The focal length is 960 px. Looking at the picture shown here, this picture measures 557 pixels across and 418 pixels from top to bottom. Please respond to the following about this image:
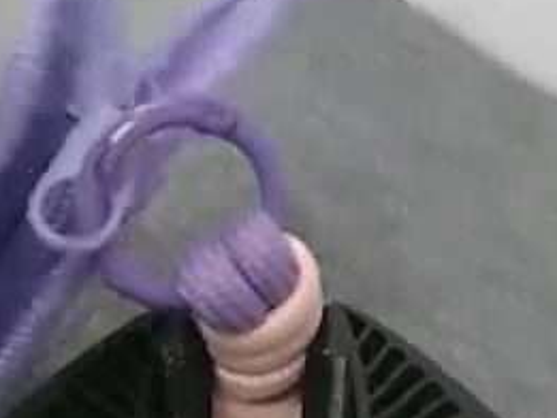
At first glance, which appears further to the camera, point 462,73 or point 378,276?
point 462,73

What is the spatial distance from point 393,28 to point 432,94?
0.046 metres

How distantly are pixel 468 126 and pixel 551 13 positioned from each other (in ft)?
0.280

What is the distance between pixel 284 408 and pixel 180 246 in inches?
9.70

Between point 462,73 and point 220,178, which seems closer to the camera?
point 220,178

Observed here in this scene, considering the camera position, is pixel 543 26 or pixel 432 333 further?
pixel 543 26

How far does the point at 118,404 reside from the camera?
0.348ft

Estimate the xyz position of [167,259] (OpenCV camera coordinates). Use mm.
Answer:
(-41, 18, 361)

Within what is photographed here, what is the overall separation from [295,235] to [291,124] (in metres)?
0.061

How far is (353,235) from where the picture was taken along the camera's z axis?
16.02 inches

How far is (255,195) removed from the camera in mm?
398

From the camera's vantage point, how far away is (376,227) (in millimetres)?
415

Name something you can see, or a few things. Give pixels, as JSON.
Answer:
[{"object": "slider ring", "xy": [112, 186]}]

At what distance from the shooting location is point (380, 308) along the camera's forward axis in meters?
0.389

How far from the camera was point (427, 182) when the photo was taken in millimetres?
445

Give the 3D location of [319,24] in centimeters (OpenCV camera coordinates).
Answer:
(2.0, -9.4, 48.2)

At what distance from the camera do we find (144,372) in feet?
0.367

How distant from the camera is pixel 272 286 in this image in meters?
0.115
